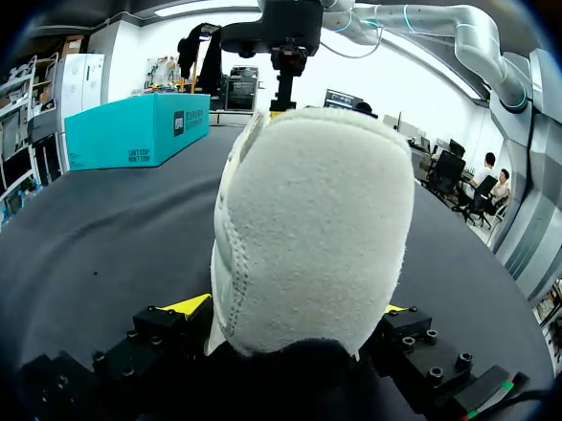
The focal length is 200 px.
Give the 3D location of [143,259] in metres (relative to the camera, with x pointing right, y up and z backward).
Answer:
(-0.117, -0.040, -0.138)

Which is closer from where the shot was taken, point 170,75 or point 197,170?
point 197,170

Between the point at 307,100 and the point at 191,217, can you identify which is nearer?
the point at 191,217

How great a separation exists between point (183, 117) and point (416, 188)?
61.5 cm

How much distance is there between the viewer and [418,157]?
2.745 metres

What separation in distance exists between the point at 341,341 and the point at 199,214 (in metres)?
0.193

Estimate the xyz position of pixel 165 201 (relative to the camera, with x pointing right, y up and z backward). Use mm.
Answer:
(-143, 13, -222)

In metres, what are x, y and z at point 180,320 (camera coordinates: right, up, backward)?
(-0.040, -0.042, -0.064)

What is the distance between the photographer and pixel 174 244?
16.2 centimetres

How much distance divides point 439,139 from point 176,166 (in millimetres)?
4432

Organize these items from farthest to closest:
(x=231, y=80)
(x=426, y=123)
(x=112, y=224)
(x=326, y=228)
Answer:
(x=426, y=123) → (x=231, y=80) → (x=112, y=224) → (x=326, y=228)

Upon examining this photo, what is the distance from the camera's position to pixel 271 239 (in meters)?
0.049

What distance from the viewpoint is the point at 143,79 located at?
2220 mm

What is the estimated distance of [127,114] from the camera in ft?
0.843

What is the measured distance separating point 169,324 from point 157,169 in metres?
0.330

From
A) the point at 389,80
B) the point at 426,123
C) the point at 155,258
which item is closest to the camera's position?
the point at 155,258

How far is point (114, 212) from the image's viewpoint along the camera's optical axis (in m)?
0.184

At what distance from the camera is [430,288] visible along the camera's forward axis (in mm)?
151

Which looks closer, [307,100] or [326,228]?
[326,228]

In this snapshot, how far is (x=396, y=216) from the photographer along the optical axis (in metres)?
0.048

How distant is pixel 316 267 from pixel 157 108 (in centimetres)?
37.7

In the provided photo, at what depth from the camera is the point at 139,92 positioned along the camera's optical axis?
7.486 feet

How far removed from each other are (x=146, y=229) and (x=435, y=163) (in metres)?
3.733
